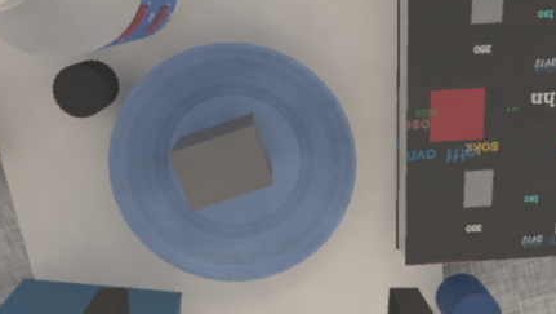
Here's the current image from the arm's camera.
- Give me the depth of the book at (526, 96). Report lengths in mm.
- 343 millimeters.
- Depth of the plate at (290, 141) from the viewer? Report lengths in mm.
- 369 millimeters.
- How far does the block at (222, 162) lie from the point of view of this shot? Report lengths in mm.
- 329 millimeters.
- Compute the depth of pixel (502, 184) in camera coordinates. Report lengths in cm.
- 36 centimeters.
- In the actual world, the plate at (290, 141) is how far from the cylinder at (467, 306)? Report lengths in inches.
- 6 inches.
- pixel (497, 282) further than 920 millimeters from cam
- No.
